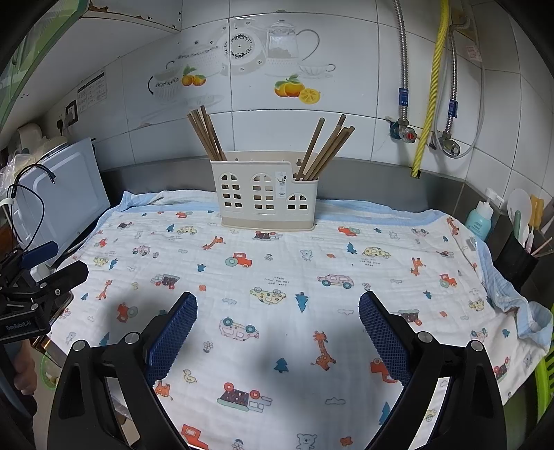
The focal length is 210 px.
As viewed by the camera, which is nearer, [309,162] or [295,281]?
[295,281]

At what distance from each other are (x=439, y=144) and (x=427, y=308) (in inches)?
15.09

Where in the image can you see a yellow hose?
(434, 86)

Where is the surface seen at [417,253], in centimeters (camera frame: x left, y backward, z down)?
(-27.6, -35.3, 3.5)

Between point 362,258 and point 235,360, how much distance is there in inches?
10.28

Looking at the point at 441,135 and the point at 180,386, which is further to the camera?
the point at 441,135

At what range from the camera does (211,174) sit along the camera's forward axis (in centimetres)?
49.6

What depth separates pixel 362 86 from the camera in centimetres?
35.6

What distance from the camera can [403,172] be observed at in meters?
0.438

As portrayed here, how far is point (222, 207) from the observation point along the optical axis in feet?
1.360

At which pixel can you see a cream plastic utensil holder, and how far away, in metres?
(265, 192), 0.377 metres

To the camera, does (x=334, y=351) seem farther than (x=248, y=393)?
Yes

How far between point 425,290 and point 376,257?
10.9cm

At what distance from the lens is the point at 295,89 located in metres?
0.383

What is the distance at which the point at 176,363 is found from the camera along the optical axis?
20.8cm

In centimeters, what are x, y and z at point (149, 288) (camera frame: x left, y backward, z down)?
(21.0, -30.1, 8.8)

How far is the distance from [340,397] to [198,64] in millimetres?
652

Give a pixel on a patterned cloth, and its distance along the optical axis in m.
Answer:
(277, 277), 0.325 m

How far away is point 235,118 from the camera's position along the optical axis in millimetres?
436

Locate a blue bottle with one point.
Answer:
[480, 220]

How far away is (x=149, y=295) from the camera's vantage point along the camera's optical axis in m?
0.291
